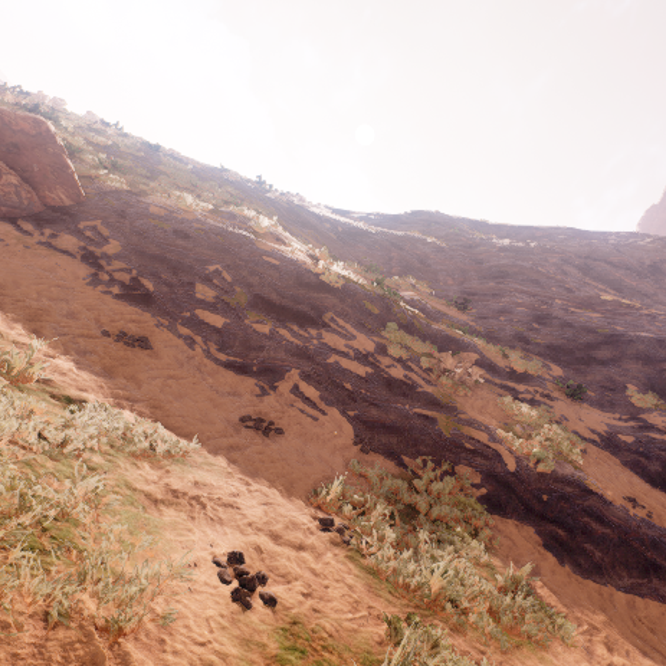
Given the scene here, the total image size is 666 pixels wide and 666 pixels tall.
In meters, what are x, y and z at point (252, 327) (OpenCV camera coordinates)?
(-1.65, -0.12, 9.87)

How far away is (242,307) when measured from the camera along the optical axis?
10.5 metres

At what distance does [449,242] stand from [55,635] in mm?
30160

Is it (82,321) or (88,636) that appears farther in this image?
(82,321)

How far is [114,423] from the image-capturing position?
187 inches

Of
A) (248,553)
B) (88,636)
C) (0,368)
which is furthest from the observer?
(0,368)

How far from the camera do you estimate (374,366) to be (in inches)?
391

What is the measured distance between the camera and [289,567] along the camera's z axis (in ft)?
12.0

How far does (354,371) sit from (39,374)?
570cm

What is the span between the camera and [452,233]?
3195cm

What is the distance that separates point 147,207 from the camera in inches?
530

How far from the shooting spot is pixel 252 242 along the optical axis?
13.4 meters

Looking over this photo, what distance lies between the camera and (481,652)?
142 inches

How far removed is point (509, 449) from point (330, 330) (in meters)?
4.80

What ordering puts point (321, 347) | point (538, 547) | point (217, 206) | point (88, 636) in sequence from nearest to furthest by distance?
point (88, 636) → point (538, 547) → point (321, 347) → point (217, 206)

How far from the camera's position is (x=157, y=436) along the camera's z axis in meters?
4.81

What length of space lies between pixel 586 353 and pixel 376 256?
12.2 m

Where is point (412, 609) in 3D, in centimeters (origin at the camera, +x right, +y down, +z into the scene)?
(67, 232, 378)

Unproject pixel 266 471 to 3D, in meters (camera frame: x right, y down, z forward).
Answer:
(-0.76, 1.63, 5.50)

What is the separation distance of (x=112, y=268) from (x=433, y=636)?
366 inches

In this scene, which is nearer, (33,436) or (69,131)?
(33,436)

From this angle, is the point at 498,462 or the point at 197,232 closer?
the point at 498,462

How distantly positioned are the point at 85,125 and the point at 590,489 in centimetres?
2484
